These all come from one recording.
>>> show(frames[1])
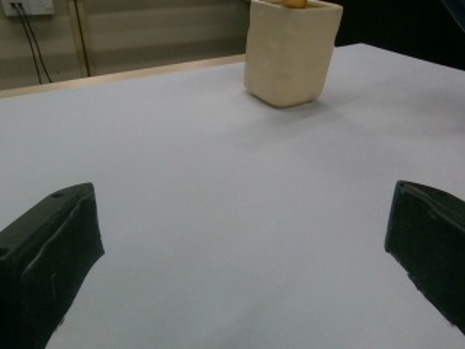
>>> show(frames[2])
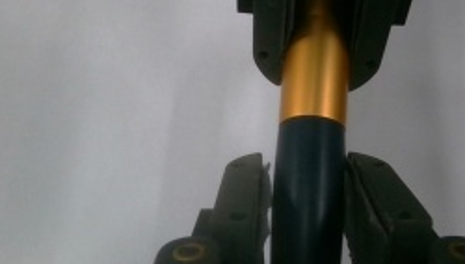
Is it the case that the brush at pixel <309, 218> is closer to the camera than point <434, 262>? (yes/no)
no

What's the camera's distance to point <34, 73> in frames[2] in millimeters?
172

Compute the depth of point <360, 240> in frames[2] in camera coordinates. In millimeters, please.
77

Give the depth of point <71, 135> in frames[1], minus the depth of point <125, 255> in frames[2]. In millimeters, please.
155

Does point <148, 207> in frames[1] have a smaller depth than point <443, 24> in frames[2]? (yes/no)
no

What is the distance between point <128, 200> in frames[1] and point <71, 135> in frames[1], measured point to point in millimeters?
119

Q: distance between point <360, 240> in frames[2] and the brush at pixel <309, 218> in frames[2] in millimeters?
11

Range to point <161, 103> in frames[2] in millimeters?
168

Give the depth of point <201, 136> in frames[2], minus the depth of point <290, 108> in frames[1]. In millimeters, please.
-226

